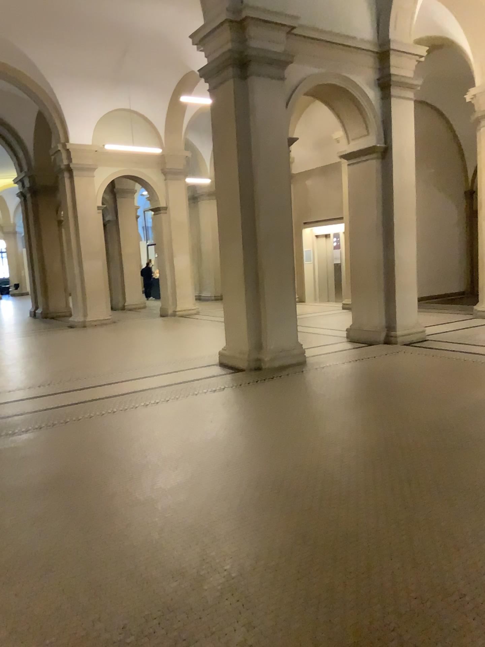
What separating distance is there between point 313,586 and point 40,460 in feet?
8.85

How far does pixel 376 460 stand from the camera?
154 inches

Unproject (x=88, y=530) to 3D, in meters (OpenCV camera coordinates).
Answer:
(-0.90, 1.26, 3.15)

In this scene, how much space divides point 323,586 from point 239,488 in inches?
46.0

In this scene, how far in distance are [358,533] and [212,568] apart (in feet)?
2.73

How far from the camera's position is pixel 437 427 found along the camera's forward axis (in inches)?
174

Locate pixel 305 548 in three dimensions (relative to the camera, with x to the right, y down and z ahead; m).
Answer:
(0.34, 1.22, 2.82)

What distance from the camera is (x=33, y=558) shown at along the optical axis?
2875mm

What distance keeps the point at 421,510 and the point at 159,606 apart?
5.32 feet

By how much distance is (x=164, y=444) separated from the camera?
450 cm

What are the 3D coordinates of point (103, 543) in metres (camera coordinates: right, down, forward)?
(-0.77, 1.26, 2.99)

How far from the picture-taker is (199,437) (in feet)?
15.2

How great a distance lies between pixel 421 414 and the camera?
4.74m

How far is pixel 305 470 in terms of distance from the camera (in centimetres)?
381

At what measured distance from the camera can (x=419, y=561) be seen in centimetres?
265

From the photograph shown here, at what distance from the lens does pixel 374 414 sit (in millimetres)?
4852
